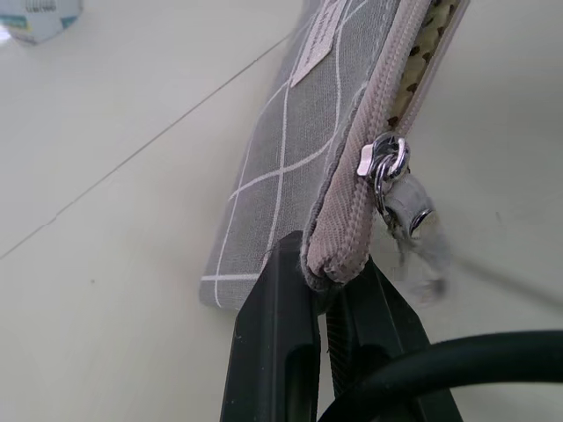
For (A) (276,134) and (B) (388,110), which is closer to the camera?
(B) (388,110)

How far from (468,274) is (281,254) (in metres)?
0.098

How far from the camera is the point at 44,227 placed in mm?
249

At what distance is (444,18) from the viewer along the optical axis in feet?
0.264

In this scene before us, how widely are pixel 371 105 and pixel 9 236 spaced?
0.284 m

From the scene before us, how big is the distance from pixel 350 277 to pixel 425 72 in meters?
0.051

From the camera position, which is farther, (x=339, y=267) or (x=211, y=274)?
(x=211, y=274)

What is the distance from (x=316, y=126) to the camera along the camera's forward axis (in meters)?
0.119

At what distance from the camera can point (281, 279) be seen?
0.220 feet

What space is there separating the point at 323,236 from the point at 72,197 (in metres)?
0.251

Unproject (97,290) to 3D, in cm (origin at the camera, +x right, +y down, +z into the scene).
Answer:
(-10.5, 4.5, 19.7)

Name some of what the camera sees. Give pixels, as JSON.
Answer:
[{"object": "grid pouch", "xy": [343, 123]}]

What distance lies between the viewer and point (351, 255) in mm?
62

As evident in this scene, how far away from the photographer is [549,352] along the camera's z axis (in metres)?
0.043

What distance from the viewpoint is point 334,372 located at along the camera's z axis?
68mm

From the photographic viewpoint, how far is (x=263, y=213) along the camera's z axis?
5.27 inches

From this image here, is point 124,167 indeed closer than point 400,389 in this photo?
No

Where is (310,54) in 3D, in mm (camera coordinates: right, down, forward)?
(12, -63, 137)
